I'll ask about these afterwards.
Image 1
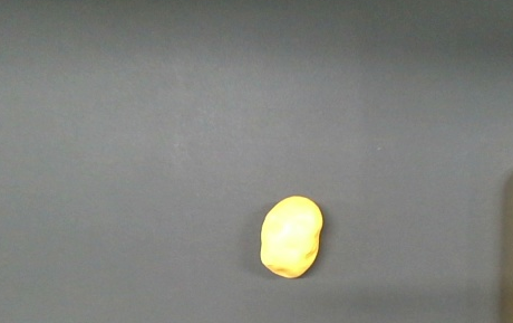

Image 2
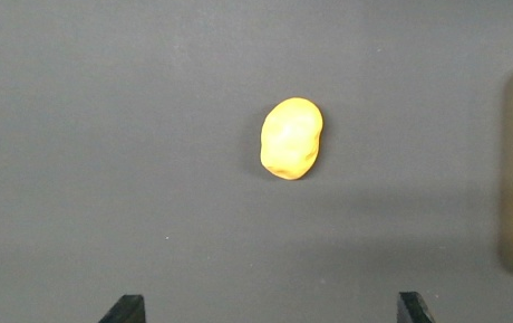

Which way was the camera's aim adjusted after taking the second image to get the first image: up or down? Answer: Up.
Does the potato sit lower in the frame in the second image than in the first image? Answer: No.
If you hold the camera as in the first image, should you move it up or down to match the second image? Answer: Down.
